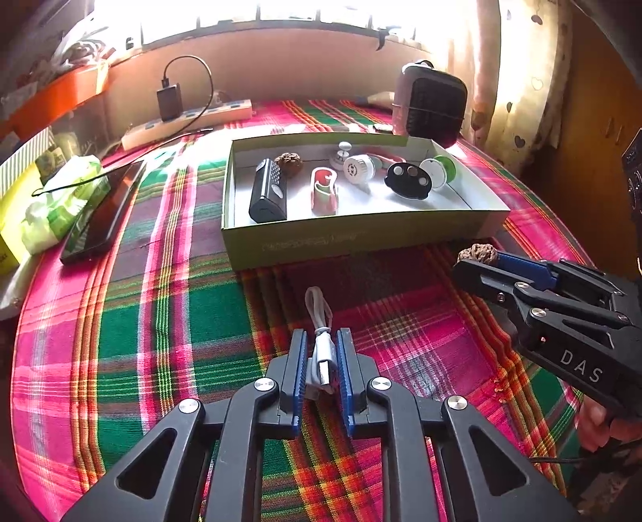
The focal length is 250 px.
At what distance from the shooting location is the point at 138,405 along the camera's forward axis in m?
0.095

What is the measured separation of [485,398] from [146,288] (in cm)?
23.3

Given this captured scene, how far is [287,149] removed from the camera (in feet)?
0.775

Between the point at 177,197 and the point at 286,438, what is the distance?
0.758ft

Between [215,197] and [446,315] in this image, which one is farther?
[215,197]

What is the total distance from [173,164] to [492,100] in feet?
2.124

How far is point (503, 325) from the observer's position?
0.469 feet

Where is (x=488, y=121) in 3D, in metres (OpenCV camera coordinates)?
(0.393, -0.355, 0.397)

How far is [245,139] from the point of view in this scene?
8.50 inches

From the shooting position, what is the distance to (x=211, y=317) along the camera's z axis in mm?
135

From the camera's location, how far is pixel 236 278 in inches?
6.04

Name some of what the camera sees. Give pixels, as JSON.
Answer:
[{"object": "cable", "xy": [321, 353]}]

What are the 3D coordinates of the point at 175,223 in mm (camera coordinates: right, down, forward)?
(-124, -43, 183)

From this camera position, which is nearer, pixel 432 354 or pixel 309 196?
pixel 432 354

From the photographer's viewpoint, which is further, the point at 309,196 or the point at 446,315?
the point at 309,196

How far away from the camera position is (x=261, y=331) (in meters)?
0.133

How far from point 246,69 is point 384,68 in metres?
0.358

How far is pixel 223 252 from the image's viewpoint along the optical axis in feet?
0.544
